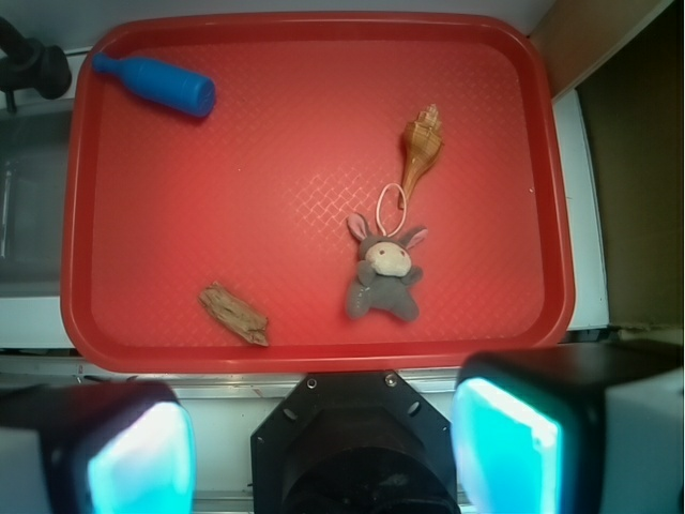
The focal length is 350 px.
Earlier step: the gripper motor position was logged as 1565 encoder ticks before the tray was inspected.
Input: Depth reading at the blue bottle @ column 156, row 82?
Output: 273 mm
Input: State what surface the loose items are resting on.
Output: They are resting on a red tray with a textured surface and rounded corners.
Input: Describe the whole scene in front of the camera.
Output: A red tray holds four spread-out items: a blue plastic bottle or pin shape, a brown spiral seashell, a small grey plush animal with a loop on its head, and a rough piece of brown wood or bark. Dark gripper parts with bright cyan-lit areas show along the bottom edge. Part of a grey sink and a dark tap appear on the left.
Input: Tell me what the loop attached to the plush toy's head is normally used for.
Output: It is normally used for hanging the toy up or attaching it to something such as a bag.
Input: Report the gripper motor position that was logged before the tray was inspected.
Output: The logged gripper motor position was 1565 encoder ticks.
